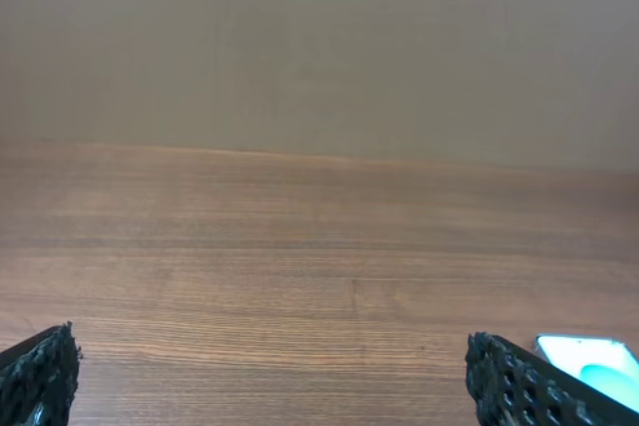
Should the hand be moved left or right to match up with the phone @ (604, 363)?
right
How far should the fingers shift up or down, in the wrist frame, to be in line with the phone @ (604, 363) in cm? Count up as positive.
-16.9
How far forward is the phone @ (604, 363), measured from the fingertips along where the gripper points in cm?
15.4
